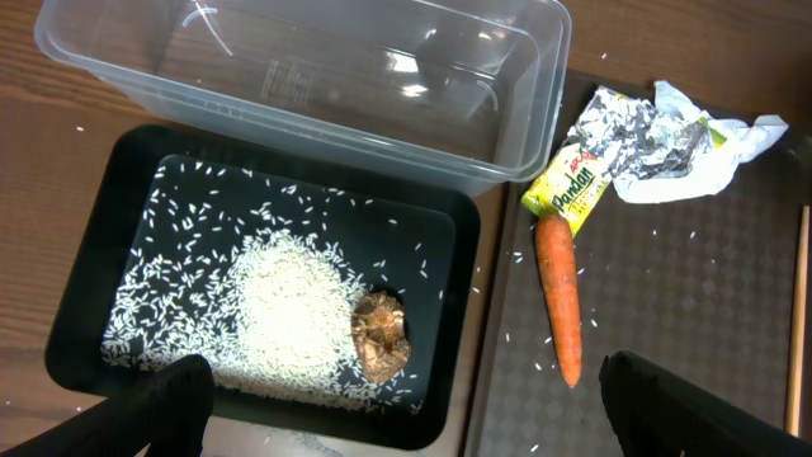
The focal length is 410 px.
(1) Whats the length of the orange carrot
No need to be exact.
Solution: Around 0.13 metres.
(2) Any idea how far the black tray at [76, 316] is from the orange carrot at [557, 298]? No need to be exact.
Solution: Around 0.35 metres.
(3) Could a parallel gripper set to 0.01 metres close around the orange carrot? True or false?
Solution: False.
